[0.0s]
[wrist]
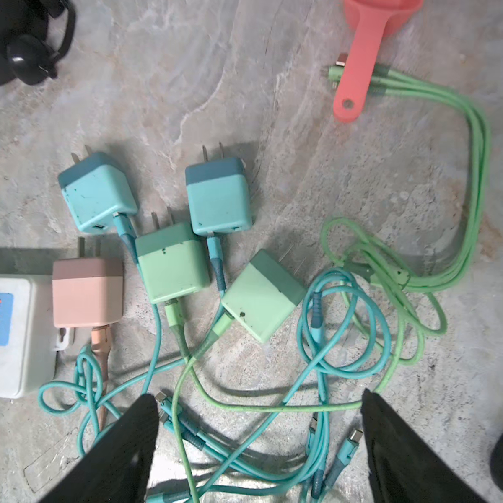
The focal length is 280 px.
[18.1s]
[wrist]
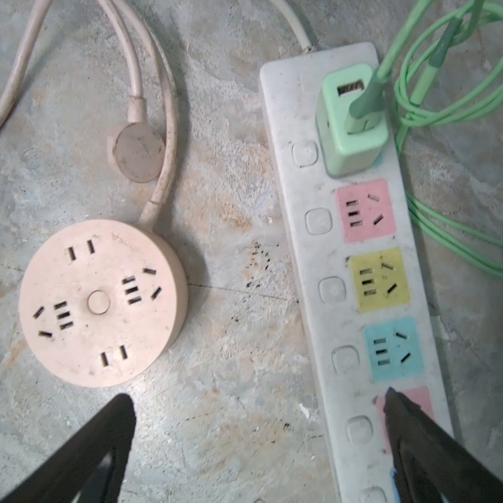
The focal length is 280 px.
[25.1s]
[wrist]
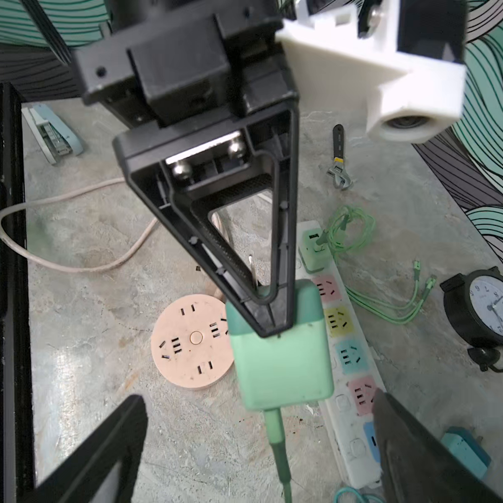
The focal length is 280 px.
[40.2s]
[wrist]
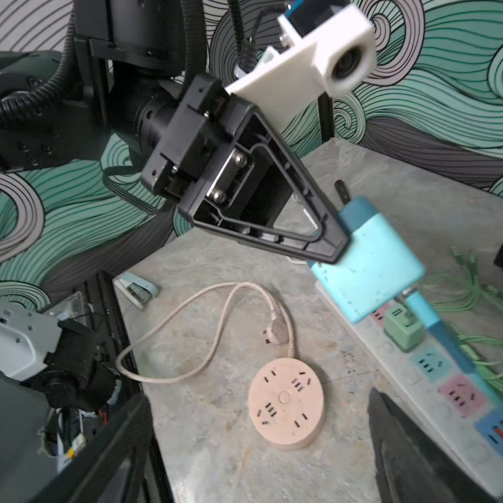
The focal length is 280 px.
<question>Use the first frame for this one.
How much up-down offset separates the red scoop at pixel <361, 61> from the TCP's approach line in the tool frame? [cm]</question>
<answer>10.6 centimeters up.</answer>
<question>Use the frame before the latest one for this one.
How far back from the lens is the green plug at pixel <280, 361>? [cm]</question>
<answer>Approximately 11.7 centimeters.</answer>
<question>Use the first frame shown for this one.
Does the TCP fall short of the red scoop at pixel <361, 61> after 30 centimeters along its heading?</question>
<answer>No.</answer>
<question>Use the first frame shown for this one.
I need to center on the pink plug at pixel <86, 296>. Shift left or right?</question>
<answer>Left.</answer>
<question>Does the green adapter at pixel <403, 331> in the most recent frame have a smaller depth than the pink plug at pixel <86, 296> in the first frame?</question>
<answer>No.</answer>
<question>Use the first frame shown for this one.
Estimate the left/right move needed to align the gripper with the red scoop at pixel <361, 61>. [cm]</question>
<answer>7.1 centimeters to the right.</answer>
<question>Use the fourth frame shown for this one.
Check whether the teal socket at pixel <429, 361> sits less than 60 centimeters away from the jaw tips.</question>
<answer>Yes.</answer>
